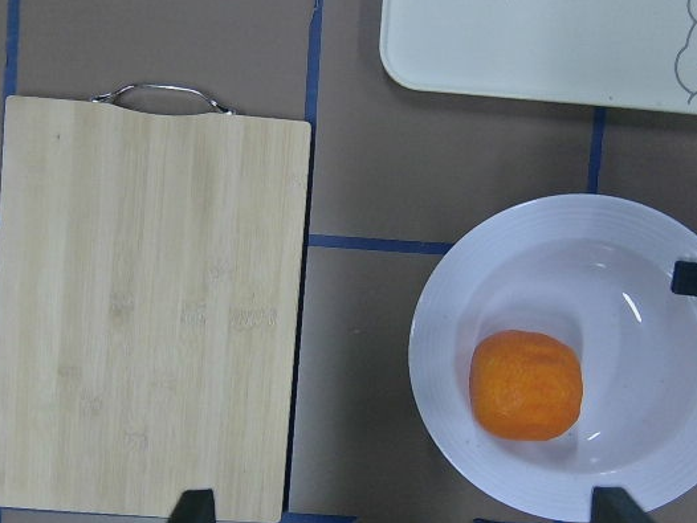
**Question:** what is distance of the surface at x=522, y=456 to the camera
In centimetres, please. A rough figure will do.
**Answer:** 51 cm

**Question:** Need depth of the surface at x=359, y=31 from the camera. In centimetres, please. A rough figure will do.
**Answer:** 51 cm

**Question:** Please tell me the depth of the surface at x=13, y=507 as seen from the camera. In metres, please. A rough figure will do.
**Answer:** 0.49 m

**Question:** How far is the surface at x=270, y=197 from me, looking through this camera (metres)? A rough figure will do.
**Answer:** 0.49 m

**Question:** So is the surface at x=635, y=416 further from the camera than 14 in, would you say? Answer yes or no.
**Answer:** yes

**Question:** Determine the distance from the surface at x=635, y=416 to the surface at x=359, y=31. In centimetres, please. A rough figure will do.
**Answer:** 39 cm

